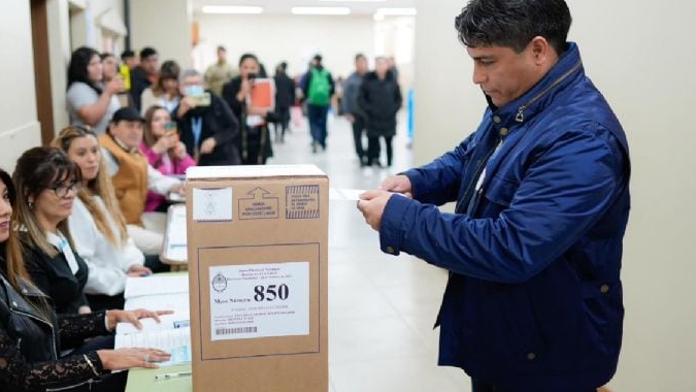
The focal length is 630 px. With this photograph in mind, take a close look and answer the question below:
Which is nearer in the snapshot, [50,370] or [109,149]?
[50,370]

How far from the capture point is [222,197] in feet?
3.80

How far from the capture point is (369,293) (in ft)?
13.1

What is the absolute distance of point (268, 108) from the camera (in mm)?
6545

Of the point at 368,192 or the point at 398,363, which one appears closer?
the point at 368,192

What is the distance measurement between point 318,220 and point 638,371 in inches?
72.6

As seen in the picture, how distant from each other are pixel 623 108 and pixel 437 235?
1.63 m

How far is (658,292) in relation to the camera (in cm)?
236

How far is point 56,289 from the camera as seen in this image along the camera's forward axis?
2.03 meters

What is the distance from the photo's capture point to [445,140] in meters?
4.23

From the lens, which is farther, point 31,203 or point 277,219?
point 31,203

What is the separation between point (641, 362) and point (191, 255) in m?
1.98

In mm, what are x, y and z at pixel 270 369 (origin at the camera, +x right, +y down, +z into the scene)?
(-159, 354, 1294)

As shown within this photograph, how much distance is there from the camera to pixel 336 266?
4.52 meters

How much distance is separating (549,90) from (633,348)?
1649mm

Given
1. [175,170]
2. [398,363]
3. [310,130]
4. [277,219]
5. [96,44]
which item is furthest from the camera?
[310,130]

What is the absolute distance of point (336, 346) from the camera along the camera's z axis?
3.22 meters

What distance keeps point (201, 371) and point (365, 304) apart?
8.47ft

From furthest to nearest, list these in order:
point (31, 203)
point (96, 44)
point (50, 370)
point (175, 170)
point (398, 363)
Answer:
point (96, 44)
point (175, 170)
point (398, 363)
point (31, 203)
point (50, 370)

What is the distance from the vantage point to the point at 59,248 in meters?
2.06

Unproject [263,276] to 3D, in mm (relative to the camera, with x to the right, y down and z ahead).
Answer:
(-165, 157, 1228)

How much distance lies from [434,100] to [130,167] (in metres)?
2.15

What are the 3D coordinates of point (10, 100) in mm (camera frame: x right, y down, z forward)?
(-1637, -462, 2968)
